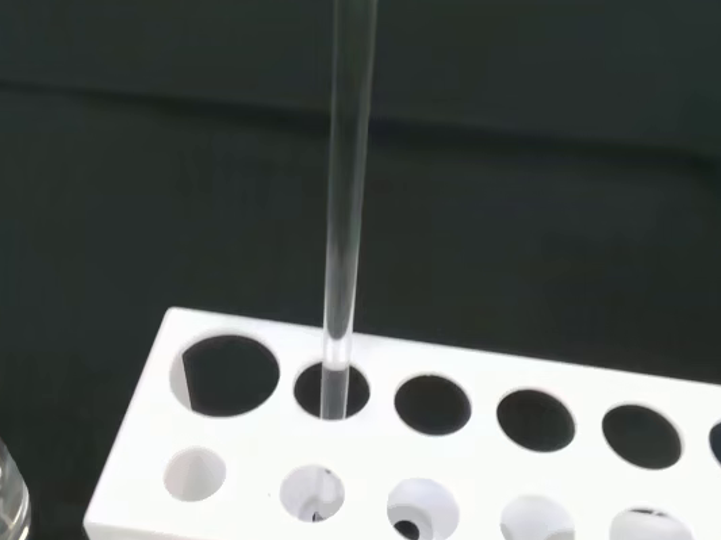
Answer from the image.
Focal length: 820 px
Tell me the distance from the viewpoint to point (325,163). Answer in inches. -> approximately 17.0 inches
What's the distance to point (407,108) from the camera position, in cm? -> approximately 46.4 centimetres
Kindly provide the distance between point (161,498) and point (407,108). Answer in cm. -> approximately 30.8 centimetres
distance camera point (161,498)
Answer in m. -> approximately 0.204 metres
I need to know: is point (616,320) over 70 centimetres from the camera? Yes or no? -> no
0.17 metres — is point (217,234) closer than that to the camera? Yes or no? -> no
